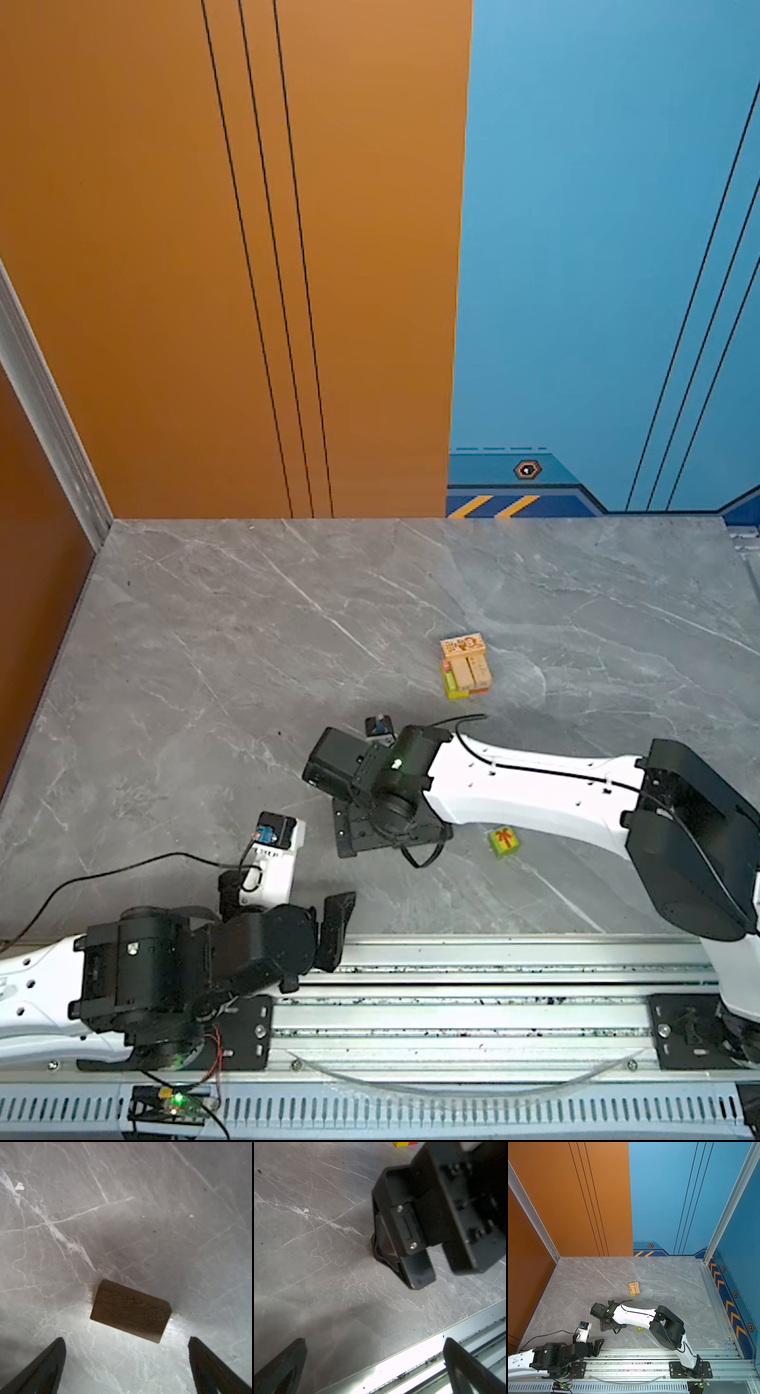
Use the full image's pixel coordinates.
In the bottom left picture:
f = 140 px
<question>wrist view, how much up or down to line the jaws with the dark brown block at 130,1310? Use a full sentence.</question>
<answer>Looking through the wrist camera, the vertical separation between the gripper's forward line and the dark brown block at 130,1310 is 0.008 meters up.</answer>
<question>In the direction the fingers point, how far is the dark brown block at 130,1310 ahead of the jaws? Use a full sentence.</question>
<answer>Along the tool axis, the dark brown block at 130,1310 sits beyond the tool tip by 0.022 meters.</answer>
